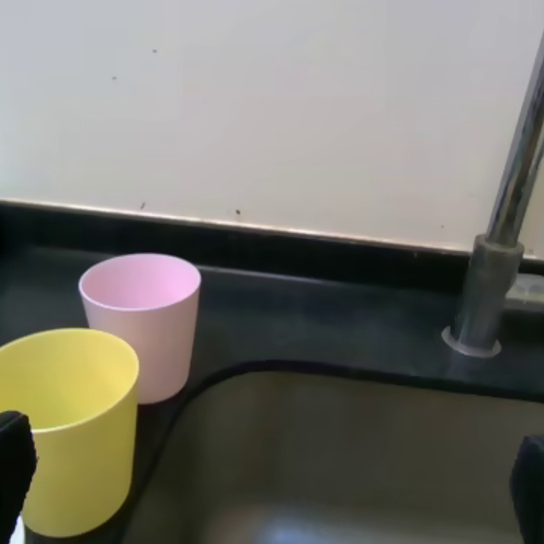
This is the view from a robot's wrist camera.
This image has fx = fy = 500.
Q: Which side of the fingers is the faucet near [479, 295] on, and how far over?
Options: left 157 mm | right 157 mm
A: right 157 mm
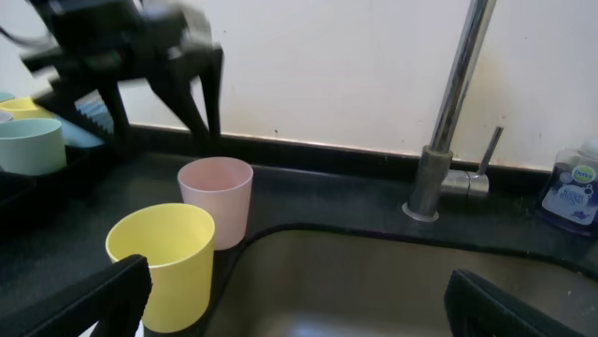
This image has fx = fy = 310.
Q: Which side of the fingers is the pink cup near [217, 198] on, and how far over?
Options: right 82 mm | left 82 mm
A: left 82 mm
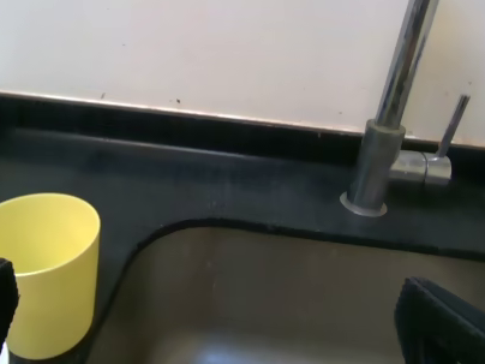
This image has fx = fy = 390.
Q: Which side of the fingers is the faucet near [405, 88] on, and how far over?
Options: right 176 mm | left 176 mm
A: right 176 mm
